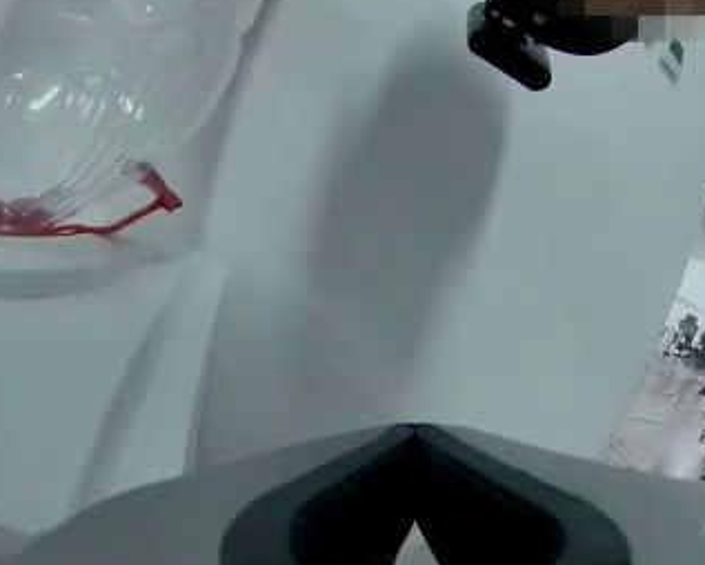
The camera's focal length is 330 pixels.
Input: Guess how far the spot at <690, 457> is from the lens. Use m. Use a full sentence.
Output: Along the camera's viewing axis, the spot at <690, 457> is 1.569 meters out.
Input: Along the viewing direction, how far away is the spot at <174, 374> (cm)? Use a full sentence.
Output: The spot at <174, 374> appears at a camera distance of 14.7 centimeters.
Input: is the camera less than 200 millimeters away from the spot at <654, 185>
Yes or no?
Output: No
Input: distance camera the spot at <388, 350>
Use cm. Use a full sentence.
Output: Measured from the camera, the spot at <388, 350> is 42.1 centimeters away.
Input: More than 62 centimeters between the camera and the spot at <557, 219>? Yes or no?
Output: No
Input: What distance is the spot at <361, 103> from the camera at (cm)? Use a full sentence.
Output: Seen from the camera, the spot at <361, 103> lies at a depth of 31.8 centimeters.
